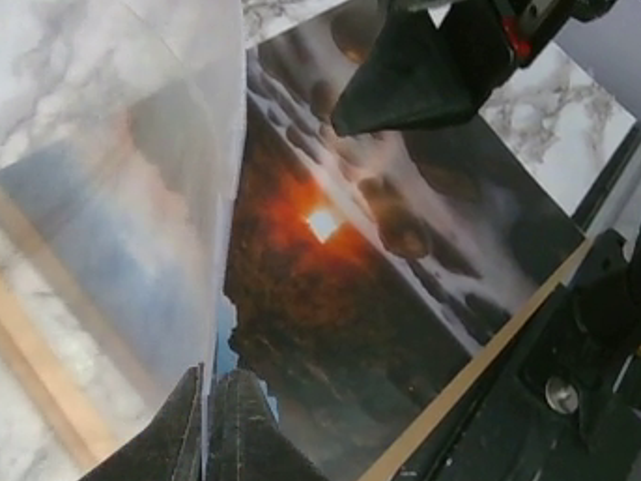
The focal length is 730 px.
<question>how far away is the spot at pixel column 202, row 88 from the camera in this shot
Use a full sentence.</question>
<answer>Measured from the camera, the spot at pixel column 202, row 88 is 56.3 centimeters away.</answer>
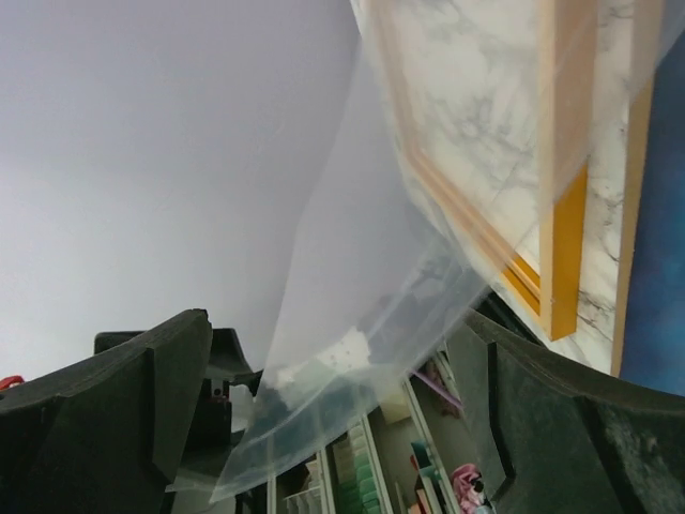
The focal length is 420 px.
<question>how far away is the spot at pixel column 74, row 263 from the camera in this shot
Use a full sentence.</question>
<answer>Measured from the camera, the spot at pixel column 74, row 263 is 77.0 centimeters away.</answer>
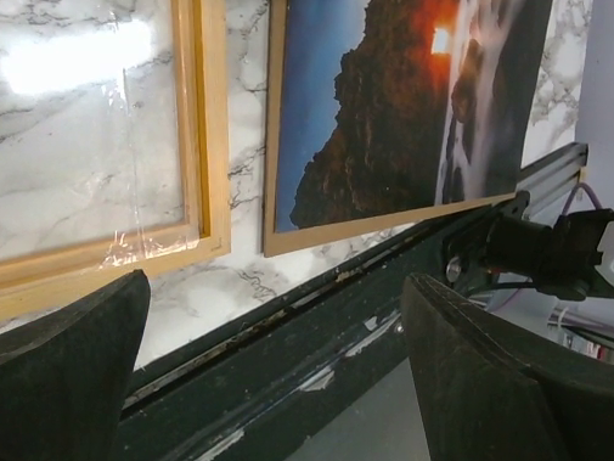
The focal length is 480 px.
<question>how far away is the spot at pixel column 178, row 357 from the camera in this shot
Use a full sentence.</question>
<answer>Measured from the camera, the spot at pixel column 178, row 357 is 30.3 centimeters away.</answer>
